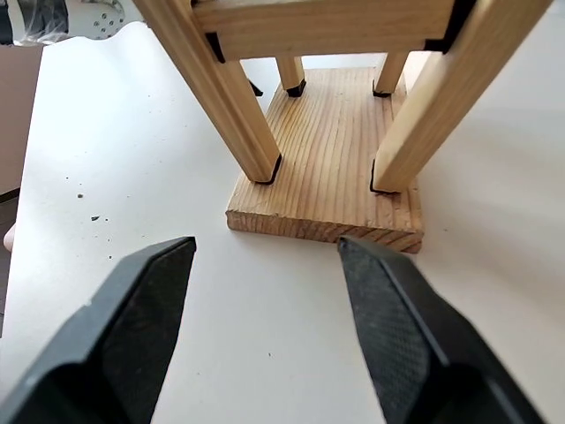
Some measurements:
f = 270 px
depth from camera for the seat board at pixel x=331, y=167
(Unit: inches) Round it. 8
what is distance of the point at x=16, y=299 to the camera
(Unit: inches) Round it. 8
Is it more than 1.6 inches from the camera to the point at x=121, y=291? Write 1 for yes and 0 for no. 1
